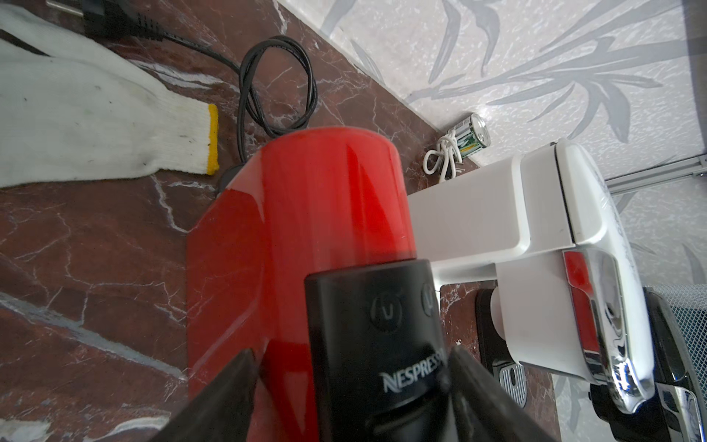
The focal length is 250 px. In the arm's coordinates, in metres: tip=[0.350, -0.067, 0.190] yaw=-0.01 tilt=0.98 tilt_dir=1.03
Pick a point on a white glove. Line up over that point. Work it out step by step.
White glove: pixel (95, 127)
Going straight down, the gripper lands at: (352, 360)
Offset right in the image ≈ -0.127 m
Offset up in the image ≈ 0.148 m
Image right, in the arm's axes = (cos(yaw), sin(yaw)) = (cos(-0.01), sin(-0.01)) = (1.000, -0.010)
Image up, in the arm's axes = (-sin(yaw), cos(yaw)) = (0.010, 1.000)
Move = offset right * image right + offset up * image up = -0.127 * (1.000, -0.010) + 0.148 * (0.010, 1.000) = (-0.126, 0.149) m
Goal = tip + move = (0.350, -0.067) + (-0.126, 0.149) = (0.224, 0.082) m
Length of the move = sqrt((-0.126)^2 + 0.149^2) = 0.195 m
Lined up before the move (within 0.02 m)? 0.195 >= 0.02, so no
